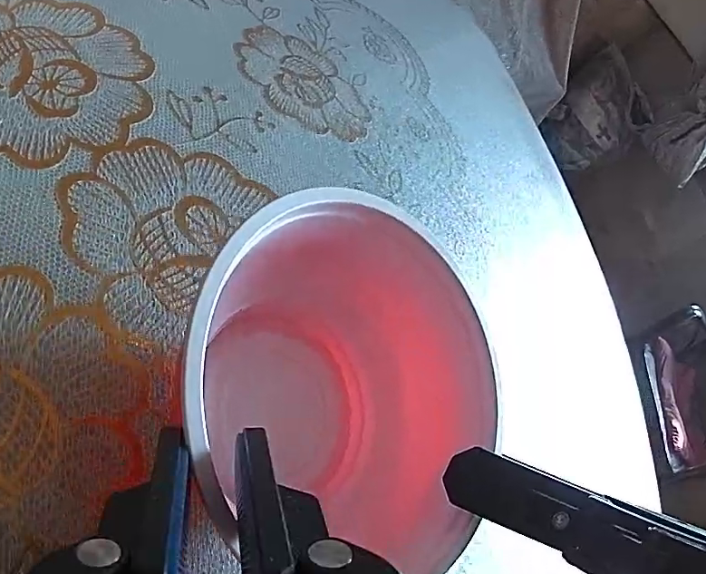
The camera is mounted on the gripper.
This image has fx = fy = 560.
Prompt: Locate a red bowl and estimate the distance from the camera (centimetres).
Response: (350, 379), 20.4 centimetres

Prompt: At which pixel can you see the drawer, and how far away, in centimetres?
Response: Not in the image.

